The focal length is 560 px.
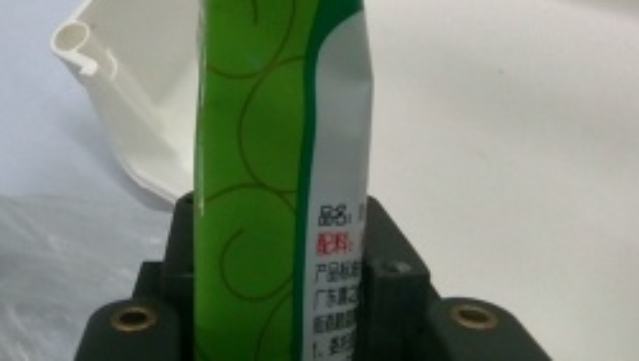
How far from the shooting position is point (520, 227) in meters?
0.253

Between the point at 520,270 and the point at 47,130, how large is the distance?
0.268 meters

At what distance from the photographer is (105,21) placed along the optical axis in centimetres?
25.5

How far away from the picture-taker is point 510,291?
240mm

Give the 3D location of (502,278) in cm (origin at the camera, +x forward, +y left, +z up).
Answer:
(24.3, -7.6, -4.2)

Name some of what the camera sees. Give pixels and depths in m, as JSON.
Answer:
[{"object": "pouch", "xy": [281, 217], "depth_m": 0.070}]

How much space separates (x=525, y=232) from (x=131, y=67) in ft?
0.667

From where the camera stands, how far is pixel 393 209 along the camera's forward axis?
0.264 meters

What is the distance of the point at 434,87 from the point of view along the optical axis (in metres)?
0.294

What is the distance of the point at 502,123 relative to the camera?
0.914 ft

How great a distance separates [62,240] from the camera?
226 mm

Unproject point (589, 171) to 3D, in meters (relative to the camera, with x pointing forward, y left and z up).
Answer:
(0.261, -0.116, 0.003)

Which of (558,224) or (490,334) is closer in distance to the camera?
(490,334)

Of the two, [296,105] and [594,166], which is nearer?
[296,105]

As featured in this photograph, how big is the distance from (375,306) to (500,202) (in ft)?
0.638

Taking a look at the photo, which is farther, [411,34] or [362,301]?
[411,34]

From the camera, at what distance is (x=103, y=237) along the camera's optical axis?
0.267 meters

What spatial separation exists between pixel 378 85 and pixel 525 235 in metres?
0.106
